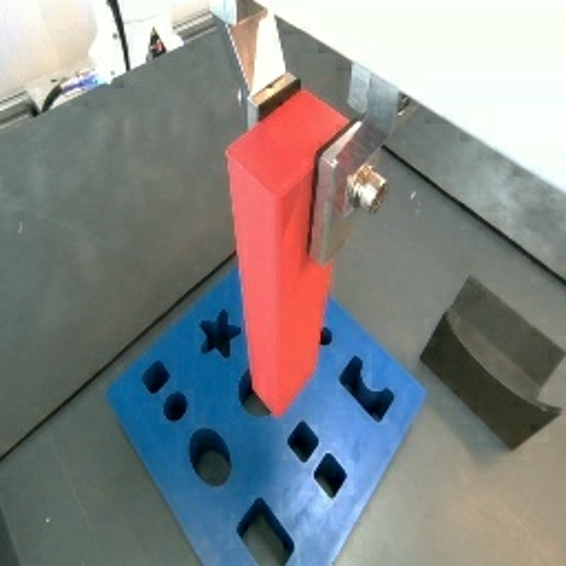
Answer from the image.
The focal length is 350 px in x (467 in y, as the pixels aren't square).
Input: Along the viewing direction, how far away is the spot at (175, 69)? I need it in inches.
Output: 16.5 in
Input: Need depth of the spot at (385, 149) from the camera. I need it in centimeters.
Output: 61.8 cm
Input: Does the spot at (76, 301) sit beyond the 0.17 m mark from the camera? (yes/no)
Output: yes
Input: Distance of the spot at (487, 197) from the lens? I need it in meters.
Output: 0.527 m
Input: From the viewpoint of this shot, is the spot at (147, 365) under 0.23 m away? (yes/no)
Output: no
